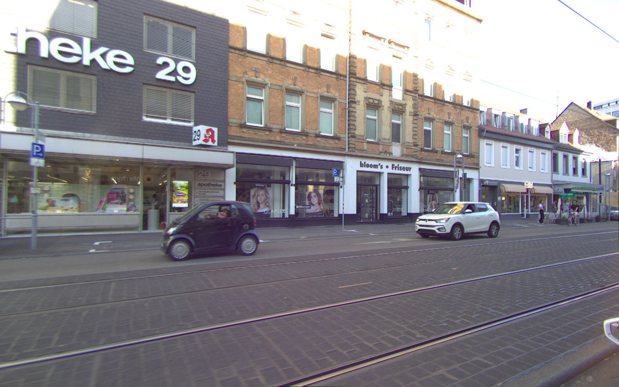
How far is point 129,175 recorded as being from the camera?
19369 mm

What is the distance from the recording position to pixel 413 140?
890 inches

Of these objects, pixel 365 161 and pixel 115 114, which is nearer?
pixel 115 114

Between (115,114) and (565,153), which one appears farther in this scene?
(565,153)

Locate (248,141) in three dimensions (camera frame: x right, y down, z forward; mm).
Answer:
(-3284, -2710, 16525)

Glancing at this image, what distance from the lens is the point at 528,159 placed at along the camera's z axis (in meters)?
31.2

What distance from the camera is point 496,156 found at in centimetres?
2823

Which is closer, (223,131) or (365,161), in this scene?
(223,131)

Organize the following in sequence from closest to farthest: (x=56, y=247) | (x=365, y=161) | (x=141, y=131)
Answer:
(x=56, y=247) < (x=141, y=131) < (x=365, y=161)

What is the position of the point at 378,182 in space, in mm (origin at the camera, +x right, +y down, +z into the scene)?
(4517, -879, 21424)

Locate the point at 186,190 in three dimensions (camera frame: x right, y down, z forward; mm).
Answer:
(-6221, -239, 15798)

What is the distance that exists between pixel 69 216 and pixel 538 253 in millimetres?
16547

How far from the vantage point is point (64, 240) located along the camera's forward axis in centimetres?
1163

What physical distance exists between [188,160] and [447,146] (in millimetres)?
19833

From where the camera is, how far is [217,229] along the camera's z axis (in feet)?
28.2

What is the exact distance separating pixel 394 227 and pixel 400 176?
647 centimetres

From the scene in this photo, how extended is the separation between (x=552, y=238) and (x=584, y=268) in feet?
20.6

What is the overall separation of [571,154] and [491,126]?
1594 centimetres

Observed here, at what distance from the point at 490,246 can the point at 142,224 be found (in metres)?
14.8

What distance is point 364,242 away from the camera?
1151 cm

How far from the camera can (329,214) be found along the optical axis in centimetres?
1944

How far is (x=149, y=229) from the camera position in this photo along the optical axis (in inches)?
567

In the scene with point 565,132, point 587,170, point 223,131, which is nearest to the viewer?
point 223,131
